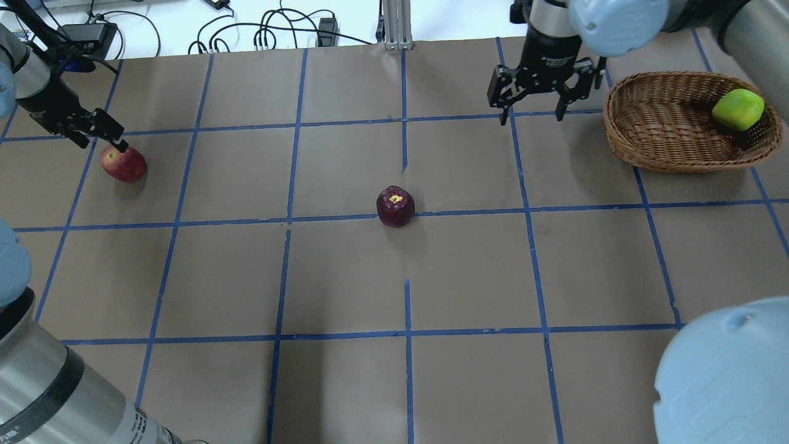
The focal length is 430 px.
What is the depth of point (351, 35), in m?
1.206
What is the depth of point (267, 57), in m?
1.088
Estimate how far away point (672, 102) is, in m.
0.945
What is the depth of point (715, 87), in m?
0.914
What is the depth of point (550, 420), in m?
0.715
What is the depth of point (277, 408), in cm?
74.6
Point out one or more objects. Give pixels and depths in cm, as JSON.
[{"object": "aluminium frame post", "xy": [397, 13], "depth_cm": 97.3}]
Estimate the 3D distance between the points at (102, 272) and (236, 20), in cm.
80.8
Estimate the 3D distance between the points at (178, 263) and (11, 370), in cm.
55.4
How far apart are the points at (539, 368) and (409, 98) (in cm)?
63.6
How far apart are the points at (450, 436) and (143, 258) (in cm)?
68.3
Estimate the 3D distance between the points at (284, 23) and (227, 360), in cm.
93.9
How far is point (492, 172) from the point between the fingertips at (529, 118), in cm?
21.9
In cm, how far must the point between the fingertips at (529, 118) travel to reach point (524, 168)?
22.2
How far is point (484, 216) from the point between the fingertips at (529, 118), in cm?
23.5
